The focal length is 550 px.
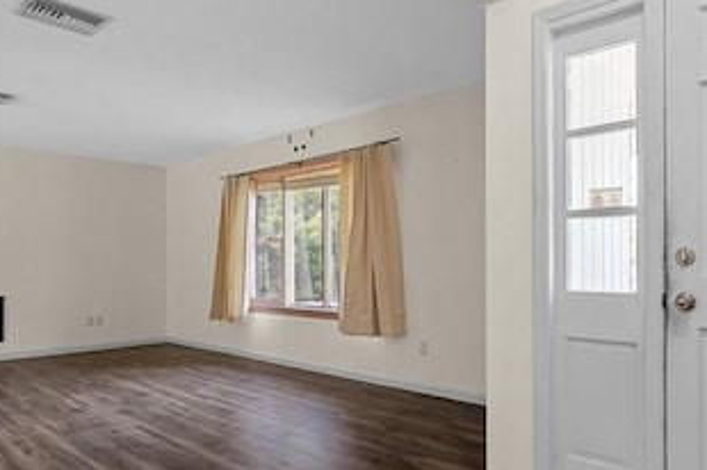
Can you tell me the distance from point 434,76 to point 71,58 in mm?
2392

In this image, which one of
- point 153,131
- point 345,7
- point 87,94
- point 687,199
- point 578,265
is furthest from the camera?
point 153,131

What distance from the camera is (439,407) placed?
13.1 ft

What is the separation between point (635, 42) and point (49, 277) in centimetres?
681

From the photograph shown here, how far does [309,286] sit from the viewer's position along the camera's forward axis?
5993 millimetres

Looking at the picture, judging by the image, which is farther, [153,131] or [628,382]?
[153,131]

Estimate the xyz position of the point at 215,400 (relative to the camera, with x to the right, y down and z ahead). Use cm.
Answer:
(-100, 130, 450)

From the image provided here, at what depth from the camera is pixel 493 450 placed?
234 centimetres

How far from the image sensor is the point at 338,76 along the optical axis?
4.20 meters

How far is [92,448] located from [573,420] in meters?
2.76

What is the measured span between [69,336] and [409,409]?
15.7ft

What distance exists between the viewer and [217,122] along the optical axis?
18.4 feet

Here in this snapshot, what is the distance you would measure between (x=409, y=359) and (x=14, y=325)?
464 centimetres

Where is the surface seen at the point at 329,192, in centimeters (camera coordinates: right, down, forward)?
(-16, -41, 576)

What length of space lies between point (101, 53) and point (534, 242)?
3.12 meters

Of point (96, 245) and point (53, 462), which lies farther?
point (96, 245)

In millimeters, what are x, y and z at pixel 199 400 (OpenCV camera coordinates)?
(-1118, 1298, 4524)

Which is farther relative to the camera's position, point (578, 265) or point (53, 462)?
point (53, 462)

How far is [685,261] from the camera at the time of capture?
176 cm

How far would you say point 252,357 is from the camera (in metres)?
6.37

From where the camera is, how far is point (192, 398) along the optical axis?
15.1 feet

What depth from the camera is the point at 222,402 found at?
14.5 feet

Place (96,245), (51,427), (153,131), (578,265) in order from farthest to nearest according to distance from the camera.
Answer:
(96,245) → (153,131) → (51,427) → (578,265)
